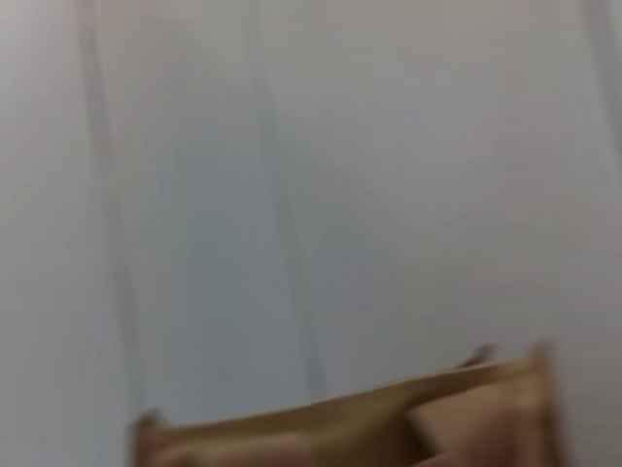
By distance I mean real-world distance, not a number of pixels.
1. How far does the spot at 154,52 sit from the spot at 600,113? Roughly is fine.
approximately 69 centimeters
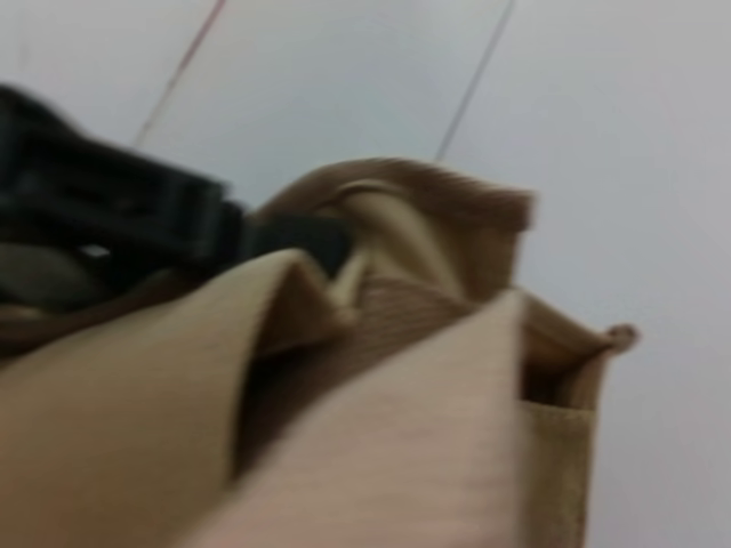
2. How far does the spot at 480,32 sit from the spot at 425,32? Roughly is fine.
approximately 6 centimeters
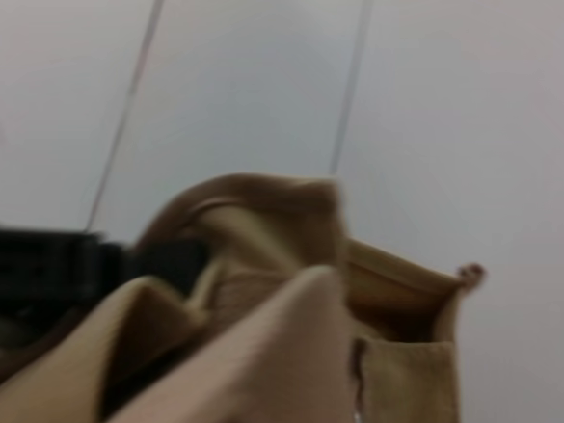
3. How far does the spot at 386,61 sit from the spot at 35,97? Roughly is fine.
approximately 40 centimeters
